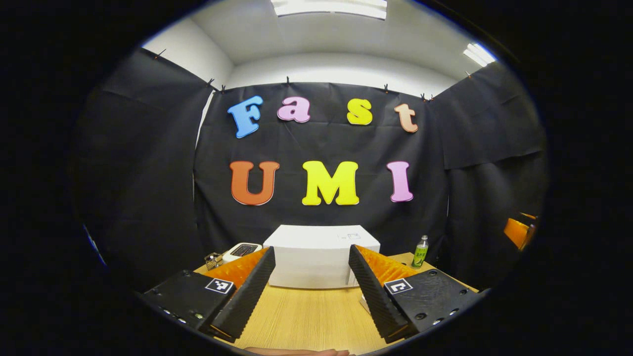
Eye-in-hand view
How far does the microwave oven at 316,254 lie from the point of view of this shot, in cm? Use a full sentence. The range from the camera to the microwave oven at 316,254 is 46.2 cm.
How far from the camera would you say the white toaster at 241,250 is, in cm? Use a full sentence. Seen from the camera, the white toaster at 241,250 lies at a depth of 51.8 cm.
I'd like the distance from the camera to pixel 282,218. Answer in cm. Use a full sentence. From where the picture was taken, pixel 282,218 is about 86.8 cm away.
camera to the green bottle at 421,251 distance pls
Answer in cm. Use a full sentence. The green bottle at 421,251 is at a depth of 51.6 cm.
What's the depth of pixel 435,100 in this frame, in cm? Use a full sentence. Pixel 435,100 appears at a camera distance of 84.8 cm.
